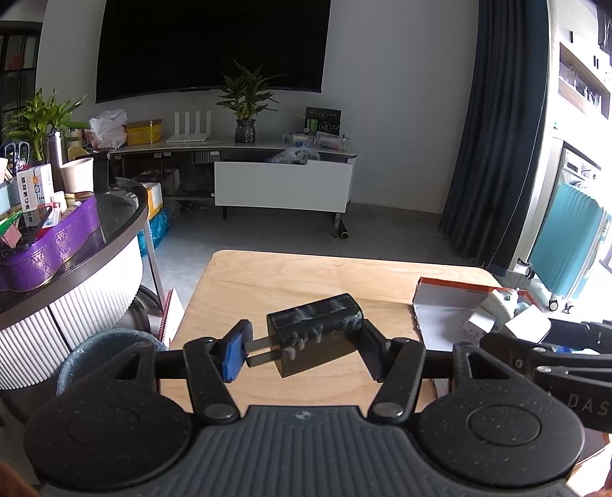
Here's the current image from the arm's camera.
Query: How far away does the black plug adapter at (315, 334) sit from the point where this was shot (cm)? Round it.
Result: Close to 13 cm.
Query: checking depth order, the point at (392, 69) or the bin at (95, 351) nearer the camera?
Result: The bin at (95, 351), it seems.
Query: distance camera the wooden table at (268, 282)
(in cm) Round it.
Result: Depth: 44 cm.
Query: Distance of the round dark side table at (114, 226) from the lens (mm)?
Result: I'd say 438 mm.
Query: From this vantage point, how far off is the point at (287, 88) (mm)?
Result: About 1286 mm.
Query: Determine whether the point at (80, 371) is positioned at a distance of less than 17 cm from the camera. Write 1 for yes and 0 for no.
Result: 0
